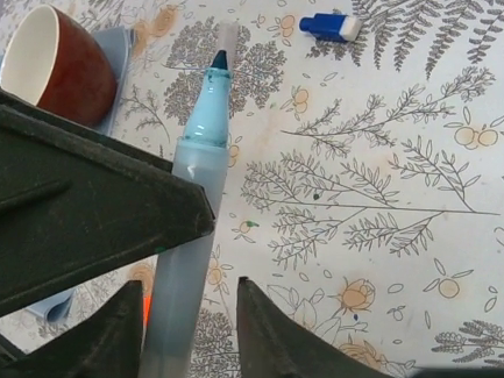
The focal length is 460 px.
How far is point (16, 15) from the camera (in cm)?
65.7
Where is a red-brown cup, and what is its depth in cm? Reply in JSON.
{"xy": [61, 65], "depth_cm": 37.4}
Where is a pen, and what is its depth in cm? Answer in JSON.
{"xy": [185, 275], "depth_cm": 12.2}
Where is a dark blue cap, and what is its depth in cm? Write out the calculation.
Position in the image: (331, 27)
Edge pixels: (298, 25), (360, 29)
Span in the image = sqrt((360 - 298)^2 + (29 - 25)^2) = 62 px
True span: about 4.1 cm
Distance from the camera = focal length * true span / span in the image = 460 * 4.1 / 62 = 30.4 cm
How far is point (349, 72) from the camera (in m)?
0.277
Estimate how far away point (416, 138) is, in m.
0.244
